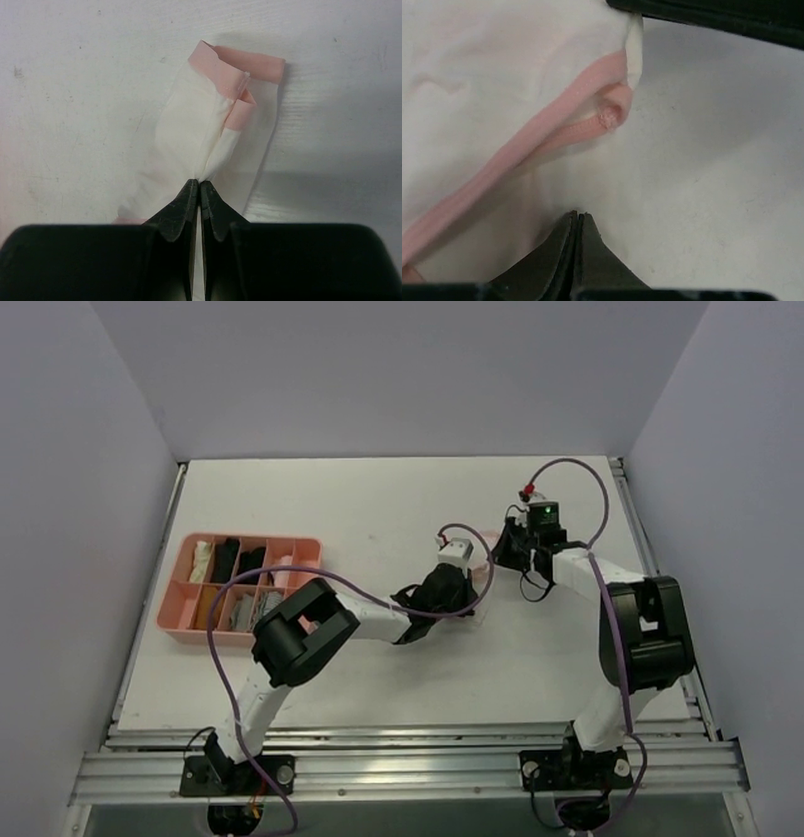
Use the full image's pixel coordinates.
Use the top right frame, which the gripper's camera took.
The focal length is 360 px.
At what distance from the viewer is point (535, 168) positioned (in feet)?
0.489

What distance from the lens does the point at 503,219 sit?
0.141 m

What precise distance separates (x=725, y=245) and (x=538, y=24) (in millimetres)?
140

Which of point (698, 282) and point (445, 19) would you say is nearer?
point (445, 19)

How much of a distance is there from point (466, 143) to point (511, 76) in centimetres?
3.2

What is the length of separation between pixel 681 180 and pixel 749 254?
5.7 cm

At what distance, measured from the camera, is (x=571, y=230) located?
4.62 inches

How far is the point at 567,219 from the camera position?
0.428 feet

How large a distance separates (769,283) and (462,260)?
161mm

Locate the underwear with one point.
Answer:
(503,82)

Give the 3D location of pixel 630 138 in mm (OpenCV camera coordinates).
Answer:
(13, -5, 175)

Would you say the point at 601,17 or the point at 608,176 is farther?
the point at 608,176

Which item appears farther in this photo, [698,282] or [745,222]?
[745,222]

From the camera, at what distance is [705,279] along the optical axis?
0.177 m

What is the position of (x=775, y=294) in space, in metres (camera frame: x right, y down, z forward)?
(0.096, 0.080, 0.196)

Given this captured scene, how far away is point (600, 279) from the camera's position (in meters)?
0.078

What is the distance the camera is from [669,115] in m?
0.189

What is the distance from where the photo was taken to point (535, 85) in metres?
0.144
